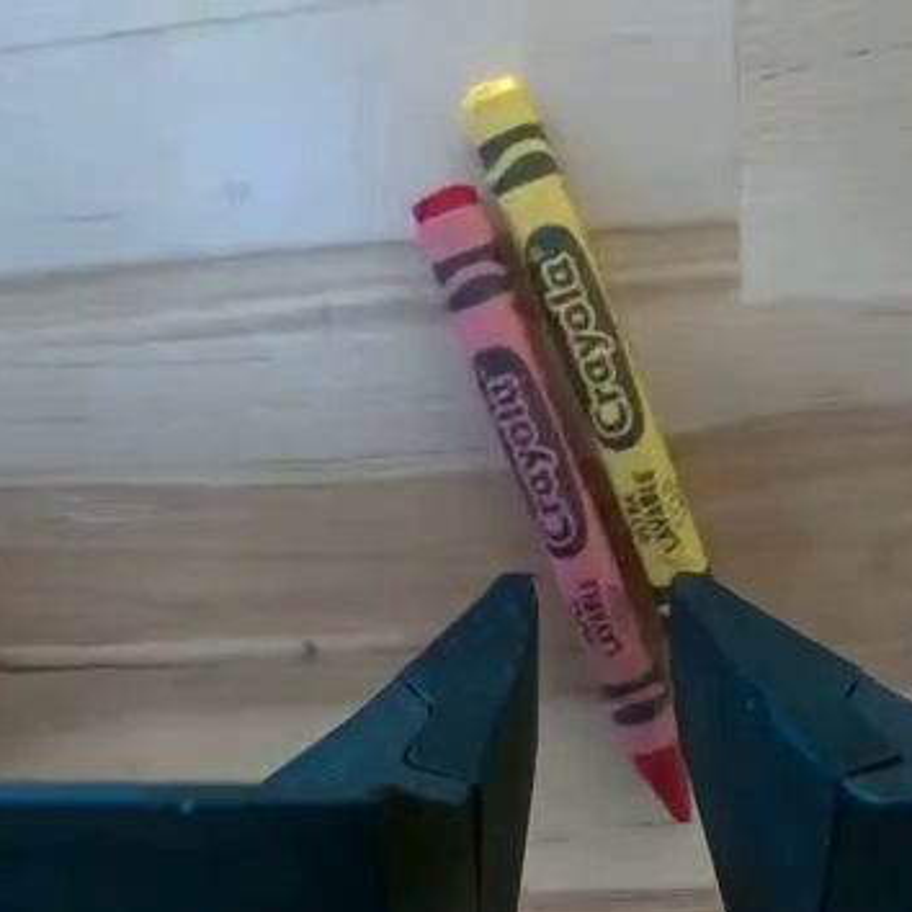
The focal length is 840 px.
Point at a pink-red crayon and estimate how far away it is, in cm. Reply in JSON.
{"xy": [457, 230], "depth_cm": 10.5}
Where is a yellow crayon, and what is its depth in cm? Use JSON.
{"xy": [503, 119], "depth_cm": 10.2}
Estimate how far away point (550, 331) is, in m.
0.11
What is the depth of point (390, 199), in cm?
10.9
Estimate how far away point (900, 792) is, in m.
0.06
